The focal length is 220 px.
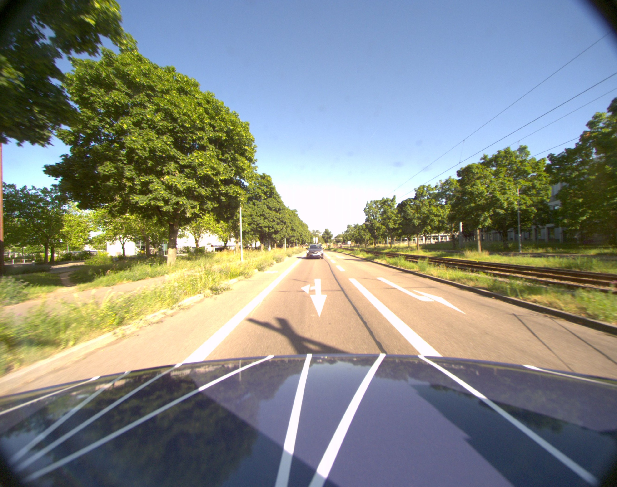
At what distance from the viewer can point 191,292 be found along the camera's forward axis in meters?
6.29

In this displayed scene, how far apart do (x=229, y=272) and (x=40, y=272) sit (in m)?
20.3

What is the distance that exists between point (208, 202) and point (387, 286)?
31.9 ft

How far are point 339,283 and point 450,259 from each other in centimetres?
1628

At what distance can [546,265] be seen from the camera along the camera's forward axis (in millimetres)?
12288

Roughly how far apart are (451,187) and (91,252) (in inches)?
3228

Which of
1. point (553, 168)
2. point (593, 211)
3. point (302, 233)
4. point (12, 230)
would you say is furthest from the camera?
point (302, 233)

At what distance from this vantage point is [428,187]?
2932 cm

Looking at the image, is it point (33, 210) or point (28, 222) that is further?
point (28, 222)

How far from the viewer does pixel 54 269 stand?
18.8 meters

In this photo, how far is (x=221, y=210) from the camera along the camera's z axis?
14583 millimetres

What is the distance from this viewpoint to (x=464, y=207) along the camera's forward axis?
1853 centimetres

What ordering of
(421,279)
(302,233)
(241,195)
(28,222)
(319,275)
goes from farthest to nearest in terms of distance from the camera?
(302,233), (28,222), (241,195), (319,275), (421,279)

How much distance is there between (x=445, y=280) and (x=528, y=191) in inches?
1534

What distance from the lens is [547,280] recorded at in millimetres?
9421

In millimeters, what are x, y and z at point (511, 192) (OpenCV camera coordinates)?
(15424, -4079, 16580)

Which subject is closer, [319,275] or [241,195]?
[319,275]

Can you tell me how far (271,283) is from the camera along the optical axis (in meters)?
9.51

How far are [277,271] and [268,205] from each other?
22483 mm

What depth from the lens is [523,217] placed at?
2976cm

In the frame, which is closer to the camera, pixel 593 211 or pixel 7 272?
pixel 7 272

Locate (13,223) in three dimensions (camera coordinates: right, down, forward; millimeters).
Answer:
(-37607, -2782, 27500)

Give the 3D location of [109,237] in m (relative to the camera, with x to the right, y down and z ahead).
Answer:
(-35.22, -1.44, 38.04)
